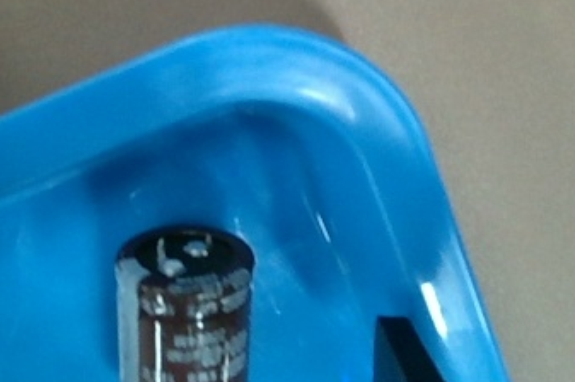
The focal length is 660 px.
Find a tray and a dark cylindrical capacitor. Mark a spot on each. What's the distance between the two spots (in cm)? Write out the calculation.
Tray: at (263, 133), depth ≈ 15.4 cm
Dark cylindrical capacitor: at (185, 275), depth ≈ 13.7 cm
Difference across the image ≈ 3.3 cm
Depth difference = 15.4 - 13.7 = 1.7 cm
Distance = sqrt(difference across the image^2 + depth difference^2) = sqrt(3.3^2 + 1.7^2) = 3.7 cm
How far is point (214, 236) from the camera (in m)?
0.153
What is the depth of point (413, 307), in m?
0.142
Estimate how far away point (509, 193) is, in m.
0.165
